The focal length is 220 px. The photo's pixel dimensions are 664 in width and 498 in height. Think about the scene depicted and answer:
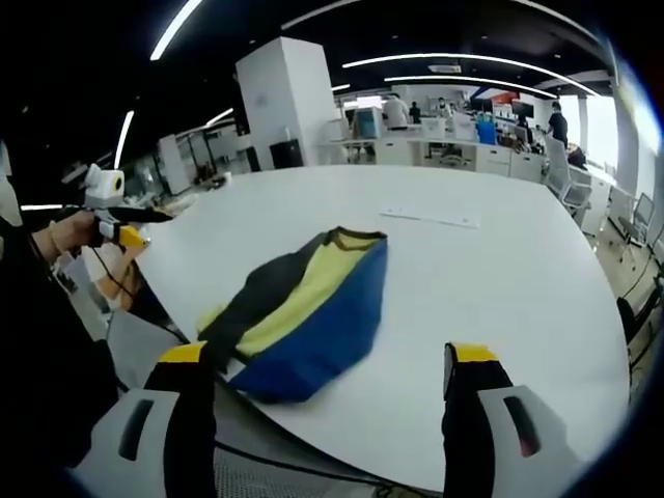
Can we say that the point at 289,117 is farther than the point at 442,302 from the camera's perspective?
Yes

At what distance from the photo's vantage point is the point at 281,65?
217.5 centimetres

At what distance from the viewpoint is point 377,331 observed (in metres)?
0.31

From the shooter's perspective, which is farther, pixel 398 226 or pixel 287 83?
pixel 287 83

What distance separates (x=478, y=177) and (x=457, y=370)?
3.416ft

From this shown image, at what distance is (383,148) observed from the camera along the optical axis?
2272 millimetres

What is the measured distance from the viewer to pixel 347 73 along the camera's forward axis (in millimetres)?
4506

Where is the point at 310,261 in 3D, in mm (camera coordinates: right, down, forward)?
(-37, 27, 474)

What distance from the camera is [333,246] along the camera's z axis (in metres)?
0.52

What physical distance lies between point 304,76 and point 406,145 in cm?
181.9

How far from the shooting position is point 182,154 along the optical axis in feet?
16.64

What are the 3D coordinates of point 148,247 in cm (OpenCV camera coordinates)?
(-90.3, -1.1, 84.0)

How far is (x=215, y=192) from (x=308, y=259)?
52.57 inches

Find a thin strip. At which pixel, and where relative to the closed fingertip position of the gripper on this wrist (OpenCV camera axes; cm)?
[429,216], offset (27.8, -15.1, 45.0)

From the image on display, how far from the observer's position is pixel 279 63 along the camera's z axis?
2.16 m

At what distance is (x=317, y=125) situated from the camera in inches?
113.47

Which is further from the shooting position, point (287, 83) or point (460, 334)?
point (287, 83)

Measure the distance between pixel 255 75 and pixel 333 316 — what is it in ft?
11.86
